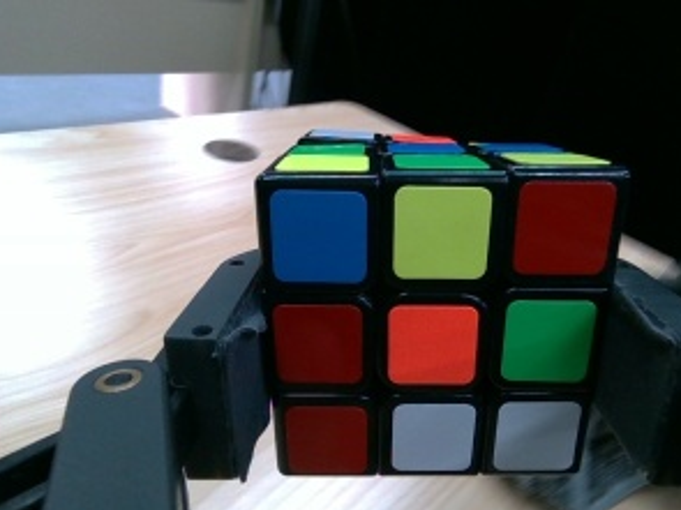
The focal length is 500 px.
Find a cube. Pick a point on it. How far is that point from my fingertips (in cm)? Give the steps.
Where the fingertips would meet: pixel (413, 310), depth: about 11.4 cm
Cube: pixel (437, 312), depth: about 8.6 cm
Ahead = object depth - fingertip depth = 8.6 - 11.4 = -2.8 cm
Right of the fingertips: about 0.2 cm
Down from the fingertips: about -0.1 cm
Distance = sqrt(ahead^2 + right^2 + down^2) = sqrt((-2.8)^2 + 0.2^2 + (-0.1)^2) = 2.8 cm
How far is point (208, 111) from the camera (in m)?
1.952
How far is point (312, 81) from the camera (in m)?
1.495
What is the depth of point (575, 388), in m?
0.089
